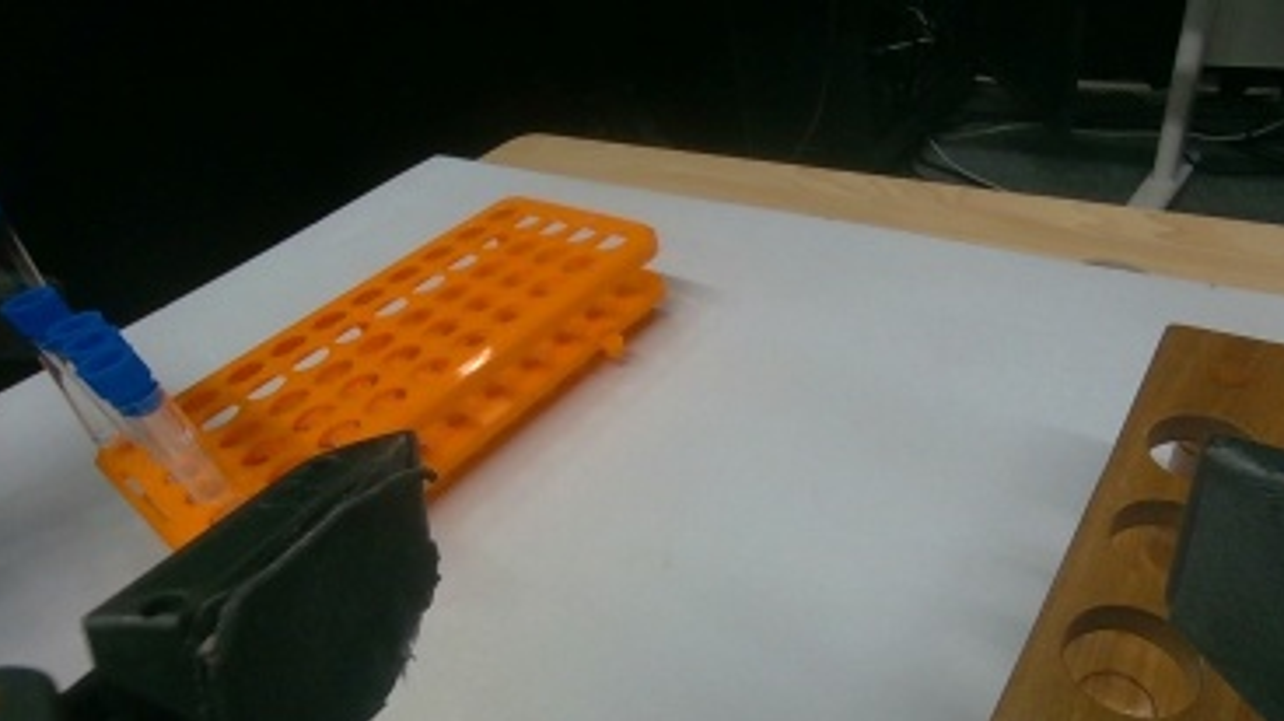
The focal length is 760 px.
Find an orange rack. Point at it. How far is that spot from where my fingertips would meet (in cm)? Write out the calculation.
Where the fingertips would meet: at (779, 463), depth ≈ 11.2 cm
Orange rack: at (456, 341), depth ≈ 33.6 cm
Forward = object depth − fingertip depth = 33.6 − 11.2 = 22.4 cm
Right of the fingertips ≈ -12.5 cm
Down from the fingertips ≈ -4.1 cm
Distance = √(forward² + right² + down²) = √(22.4² + (-12.5)² + (-4.1)²) = 26.0 cm
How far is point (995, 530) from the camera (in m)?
0.27
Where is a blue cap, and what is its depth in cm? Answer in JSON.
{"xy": [33, 309], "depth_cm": 25.9}
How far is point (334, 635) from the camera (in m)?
0.07
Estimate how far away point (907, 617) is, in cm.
24.6
